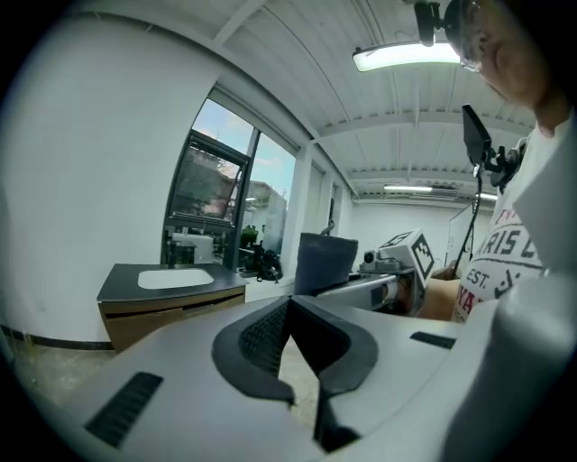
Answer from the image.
The distance between the lens and point <351, 254> is 0.14 m.
Between point <394, 276> and point <318, 141>, the one more in the foreground is point <394, 276>.
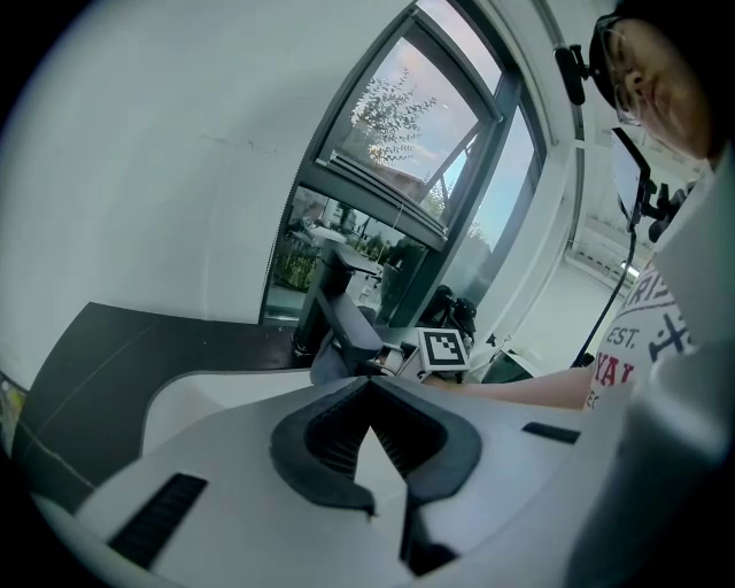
The distance between the lens and point <258, 268> is 0.26 m.
Between point <306, 204> and point <361, 234>, the one more in the foreground is point <306, 204>.
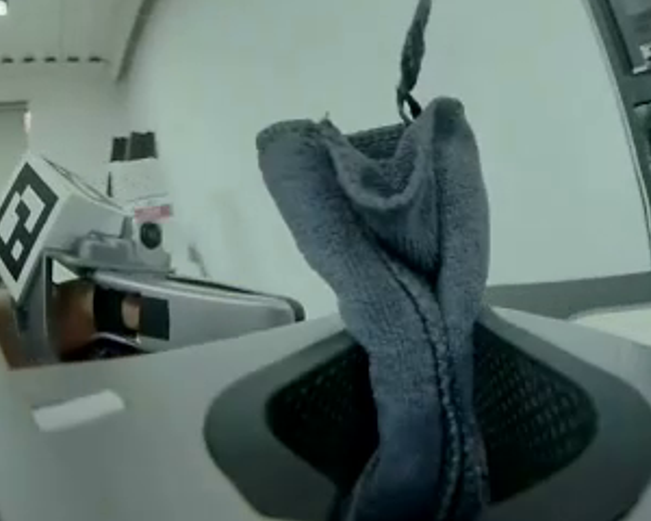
The distance between the lens and point <567, 100> is 0.38 m.
Between point <647, 250> and point <352, 53>, the one more in the foreground is point <647, 250>.
